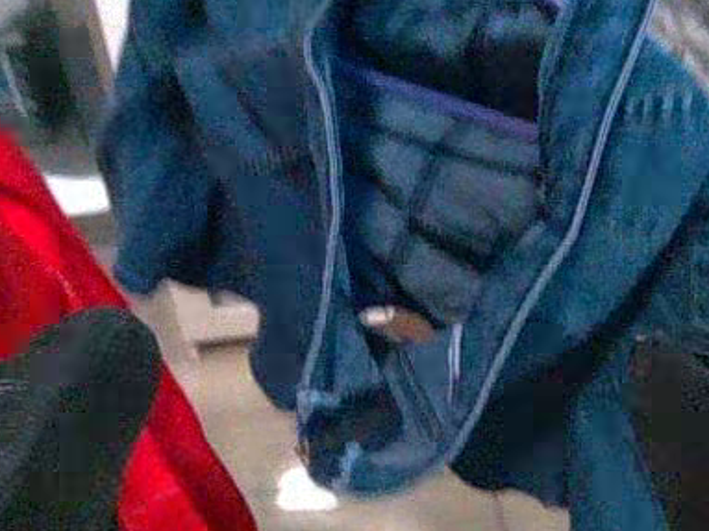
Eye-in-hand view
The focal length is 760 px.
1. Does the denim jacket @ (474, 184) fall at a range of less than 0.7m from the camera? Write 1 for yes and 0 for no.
1
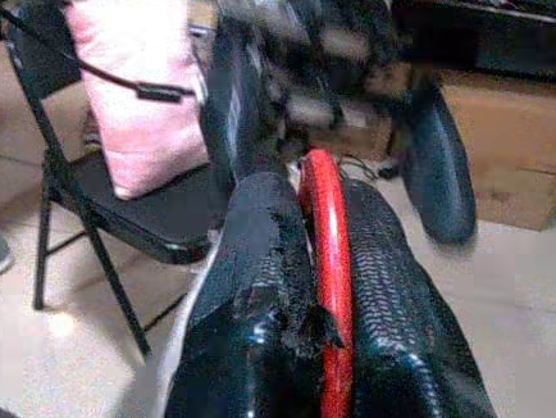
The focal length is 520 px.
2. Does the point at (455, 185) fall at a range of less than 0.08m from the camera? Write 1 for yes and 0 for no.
0
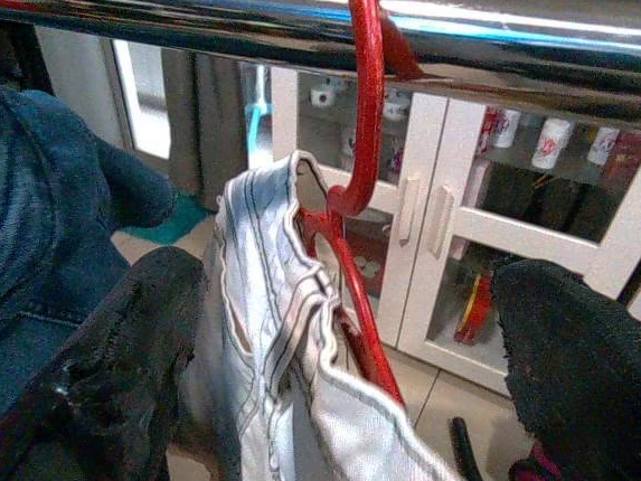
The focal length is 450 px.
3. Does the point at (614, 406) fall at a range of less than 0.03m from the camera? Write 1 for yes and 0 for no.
0
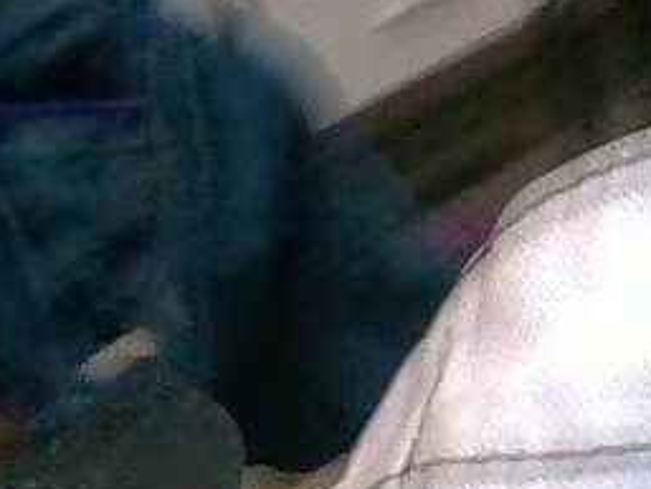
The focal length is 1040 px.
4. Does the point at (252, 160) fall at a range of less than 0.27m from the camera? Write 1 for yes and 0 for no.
0
